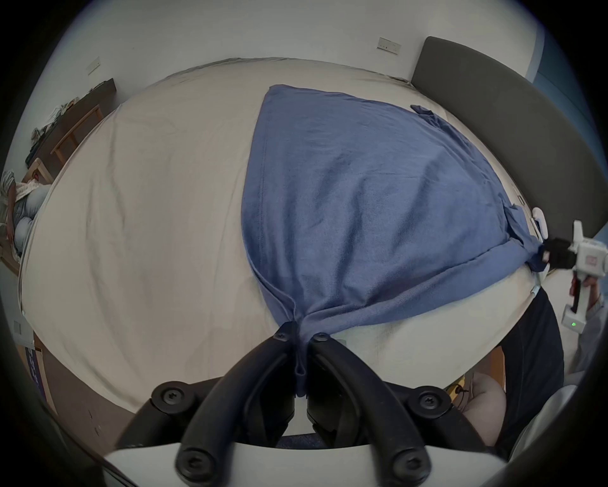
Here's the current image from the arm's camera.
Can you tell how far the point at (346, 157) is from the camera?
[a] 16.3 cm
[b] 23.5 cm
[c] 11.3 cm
[b] 23.5 cm
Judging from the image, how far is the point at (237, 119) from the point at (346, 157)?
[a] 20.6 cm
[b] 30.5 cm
[a] 20.6 cm
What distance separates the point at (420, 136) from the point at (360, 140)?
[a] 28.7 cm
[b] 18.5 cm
[b] 18.5 cm
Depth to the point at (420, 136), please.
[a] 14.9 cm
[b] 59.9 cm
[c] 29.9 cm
[c] 29.9 cm
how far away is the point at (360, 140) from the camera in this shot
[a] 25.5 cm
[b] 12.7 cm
[a] 25.5 cm
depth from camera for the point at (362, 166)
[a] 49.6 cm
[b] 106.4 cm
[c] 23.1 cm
[c] 23.1 cm
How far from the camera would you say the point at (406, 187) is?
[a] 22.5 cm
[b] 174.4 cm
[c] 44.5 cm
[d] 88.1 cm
[a] 22.5 cm
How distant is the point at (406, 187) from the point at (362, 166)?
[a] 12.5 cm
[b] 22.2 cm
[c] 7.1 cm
[c] 7.1 cm
